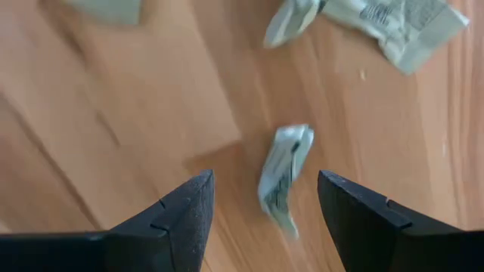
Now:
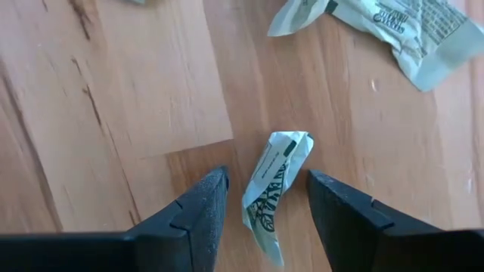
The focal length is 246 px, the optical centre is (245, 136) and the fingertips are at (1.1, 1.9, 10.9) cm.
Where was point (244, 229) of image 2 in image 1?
[262, 211]
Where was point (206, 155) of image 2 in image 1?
[219, 157]
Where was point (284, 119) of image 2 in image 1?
[285, 116]
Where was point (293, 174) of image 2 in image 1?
[300, 163]
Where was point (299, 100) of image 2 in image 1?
[297, 96]
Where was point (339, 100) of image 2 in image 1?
[333, 91]
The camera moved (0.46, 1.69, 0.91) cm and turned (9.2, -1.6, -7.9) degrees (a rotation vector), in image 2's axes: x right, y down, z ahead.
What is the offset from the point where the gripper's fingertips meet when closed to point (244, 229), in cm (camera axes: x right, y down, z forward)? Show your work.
Same point in image 1: (262, 211)
Lens distortion: small
Corrected for the turn = (262, 211) rotated by (-9.2, 1.6, 7.9) degrees = (256, 259)
Shift in y = 259 - 229 = 30 px
Pixels from centre = 259 - 136 = 123 px
Depth = (focal length * move down - pixels from centre * move ahead) / shift = (246 * 1.69 - 123 * 0.91) / 30 = (415.74 - 111.93) / 30 = 303.81 / 30 = 10.1 cm
Right of the camera = (x - centre x) * depth / focal length = (244 - 245) * 10.1 / 246 = 0.0 cm
Down from the camera = (y - centre y) * depth / focal length = (229 - 136) * 10.1 / 246 = 3.8 cm
Offset = (right, down, depth) - fingertips = (0.0, 3.8, 10.1) - (1.1, 1.9, 10.9) = (-1.1, 1.9, -0.8) cm
Would closing now pinch that exact spot? maybe
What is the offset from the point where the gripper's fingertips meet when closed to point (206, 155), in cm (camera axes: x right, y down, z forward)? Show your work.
Same point in image 1: (219, 157)
Lens distortion: small
Corrected for the turn = (219, 157) rotated by (-9.2, 1.6, 7.9) degrees = (220, 194)
Shift in y = 194 - 155 = 39 px
Pixels from centre = 194 - 136 = 58 px
Depth = (focal length * move down - pixels from centre * move ahead) / shift = (246 * 1.69 - 58 * 0.91) / 39 = (415.74 - 52.78) / 39 = 362.96 / 39 = 9.3 cm
Right of the camera = (x - centre x) * depth / focal length = (206 - 245) * 9.3 / 246 = -1.5 cm
Down from the camera = (y - centre y) * depth / focal length = (155 - 136) * 9.3 / 246 = 0.7 cm
Offset = (right, down, depth) - fingertips = (-1.5, 0.7, 9.3) - (1.1, 1.9, 10.9) = (-2.6, -1.2, -1.6) cm
Would closing now pinch that exact spot? maybe
